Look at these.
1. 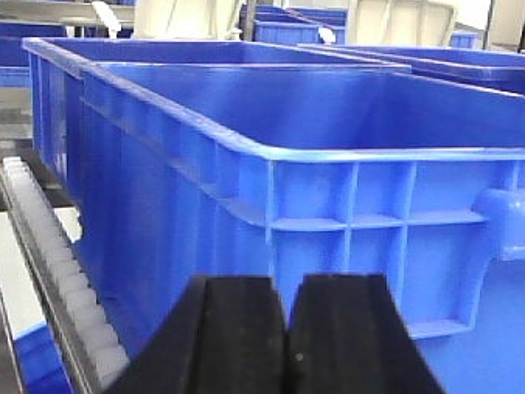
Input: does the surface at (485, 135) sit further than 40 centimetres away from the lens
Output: yes
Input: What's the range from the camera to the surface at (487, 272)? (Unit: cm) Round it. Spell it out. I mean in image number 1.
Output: thirty-seven centimetres
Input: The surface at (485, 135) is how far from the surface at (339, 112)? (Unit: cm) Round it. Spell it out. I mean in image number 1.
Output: nineteen centimetres
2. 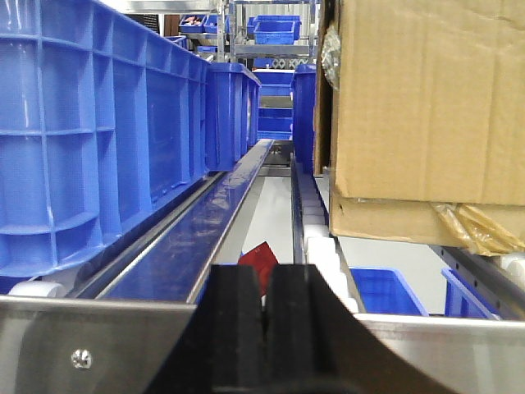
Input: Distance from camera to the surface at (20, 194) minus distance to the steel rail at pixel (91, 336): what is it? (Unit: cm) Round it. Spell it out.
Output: four centimetres
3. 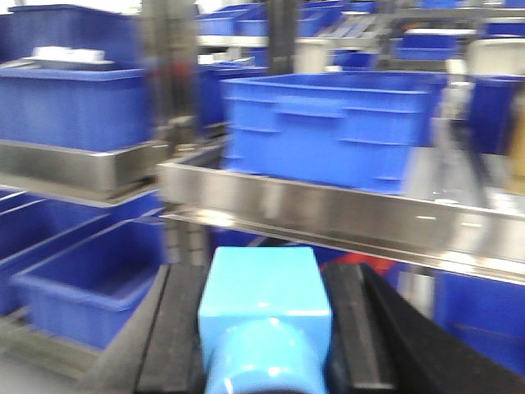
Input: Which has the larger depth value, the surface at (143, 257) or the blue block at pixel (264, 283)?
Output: the surface at (143, 257)
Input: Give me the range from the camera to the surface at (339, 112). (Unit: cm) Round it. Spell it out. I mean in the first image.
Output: seventy-nine centimetres
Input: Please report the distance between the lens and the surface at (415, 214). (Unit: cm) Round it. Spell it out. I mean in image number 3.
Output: sixty-one centimetres
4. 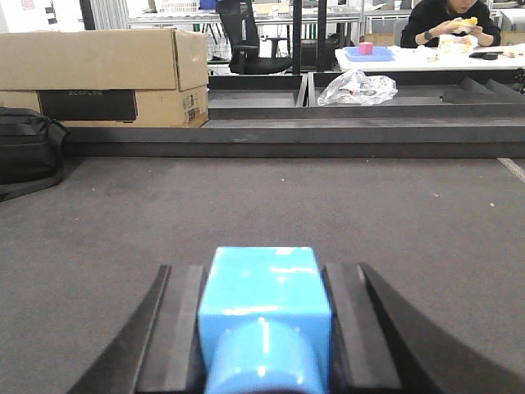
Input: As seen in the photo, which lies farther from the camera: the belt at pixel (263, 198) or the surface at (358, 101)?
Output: the surface at (358, 101)
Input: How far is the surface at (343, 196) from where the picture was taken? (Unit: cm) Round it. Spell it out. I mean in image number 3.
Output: sixty-three centimetres
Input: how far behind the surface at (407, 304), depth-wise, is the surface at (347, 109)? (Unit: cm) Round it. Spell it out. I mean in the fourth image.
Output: one hundred eight centimetres
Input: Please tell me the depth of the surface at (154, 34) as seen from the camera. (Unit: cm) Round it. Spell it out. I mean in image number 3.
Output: seventy-five centimetres
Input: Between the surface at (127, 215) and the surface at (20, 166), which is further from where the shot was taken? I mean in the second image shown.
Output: the surface at (127, 215)
